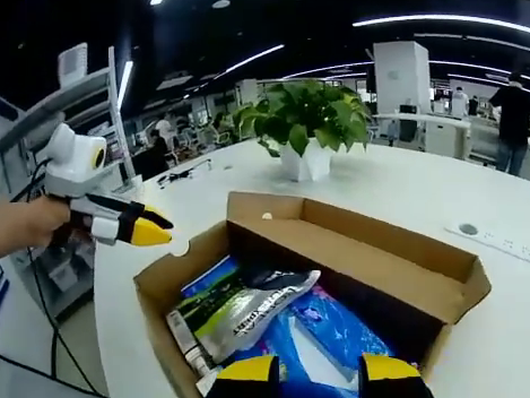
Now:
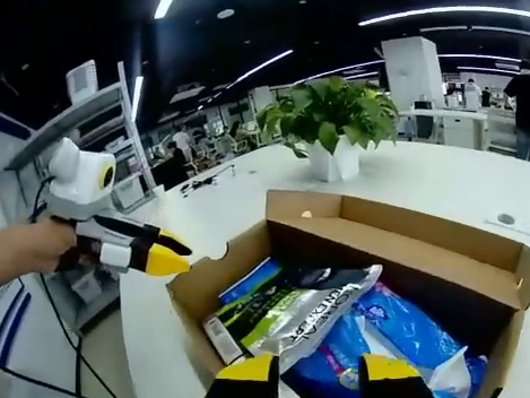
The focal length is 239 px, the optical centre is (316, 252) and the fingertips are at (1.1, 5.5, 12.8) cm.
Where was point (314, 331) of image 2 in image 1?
[253, 327]
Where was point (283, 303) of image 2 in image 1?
[232, 300]
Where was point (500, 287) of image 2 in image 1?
[435, 299]
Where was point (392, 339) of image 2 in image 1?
[321, 340]
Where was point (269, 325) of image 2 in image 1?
[219, 319]
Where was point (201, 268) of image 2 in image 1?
[165, 264]
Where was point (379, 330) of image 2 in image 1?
[309, 331]
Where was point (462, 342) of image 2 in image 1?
[395, 347]
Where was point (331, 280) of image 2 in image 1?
[276, 282]
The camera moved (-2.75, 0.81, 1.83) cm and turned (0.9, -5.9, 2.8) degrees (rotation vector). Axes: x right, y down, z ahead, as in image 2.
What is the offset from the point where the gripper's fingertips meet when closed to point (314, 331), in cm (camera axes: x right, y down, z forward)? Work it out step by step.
Match in image 1: (253, 327)
Lens distortion: too large to triangulate
Estimated depth: about 16.2 cm
Right of the camera = (x - centre x) * depth / focal length = (314 - 316) * 16.2 / 239 = -0.1 cm
Down from the camera = (y - centre y) * depth / focal length = (331 - 252) * 16.2 / 239 = 5.4 cm
Offset = (right, down, depth) - fingertips = (-0.1, 5.4, 16.2) - (1.1, 5.5, 12.8) = (-1.2, -0.1, 3.4) cm
If I closed now, would that point be between the fingertips? no
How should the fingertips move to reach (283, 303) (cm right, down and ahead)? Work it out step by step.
Match in image 1: (232, 300)
Lens distortion: too large to triangulate
Estimated depth: about 21.5 cm
Right of the camera: about -3.1 cm
Down from the camera: about 4.7 cm
Offset = (right, down, depth) - fingertips = (-3.1, 4.7, 21.5) - (1.1, 5.5, 12.8) = (-4.2, -0.8, 8.7) cm
If I closed now, would that point be between the fingertips? no
